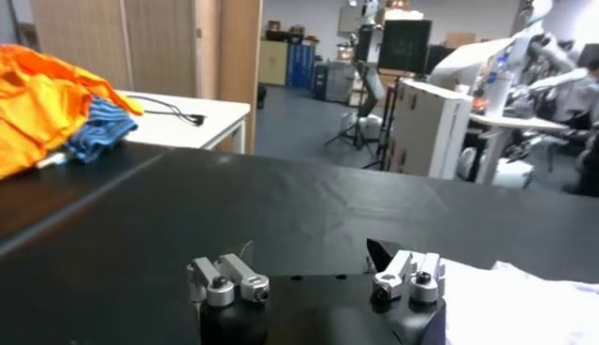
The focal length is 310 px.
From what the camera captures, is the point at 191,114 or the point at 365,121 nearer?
the point at 191,114

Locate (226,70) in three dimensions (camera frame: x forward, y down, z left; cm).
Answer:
(217.2, -72.7, 51.6)

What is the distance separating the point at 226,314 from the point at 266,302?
2.1cm

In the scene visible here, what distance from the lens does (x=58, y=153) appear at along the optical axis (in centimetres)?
53.4

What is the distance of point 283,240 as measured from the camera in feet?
1.253

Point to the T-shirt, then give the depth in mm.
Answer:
(519,301), 291 mm

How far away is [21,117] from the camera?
494mm

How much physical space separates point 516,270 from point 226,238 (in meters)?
0.334

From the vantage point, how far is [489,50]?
2199 mm

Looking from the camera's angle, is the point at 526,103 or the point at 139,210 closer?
the point at 139,210

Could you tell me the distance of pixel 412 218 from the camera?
1.505 feet

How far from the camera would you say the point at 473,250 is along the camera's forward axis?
0.396 metres

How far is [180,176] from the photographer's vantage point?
1.718 feet

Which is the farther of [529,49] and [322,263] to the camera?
[529,49]

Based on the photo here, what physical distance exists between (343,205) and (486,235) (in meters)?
0.206

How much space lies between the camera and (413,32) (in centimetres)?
199.9

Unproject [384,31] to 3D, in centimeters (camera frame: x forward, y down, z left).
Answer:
(207.6, -96.3, -57.3)

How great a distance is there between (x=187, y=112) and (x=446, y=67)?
2.312 m
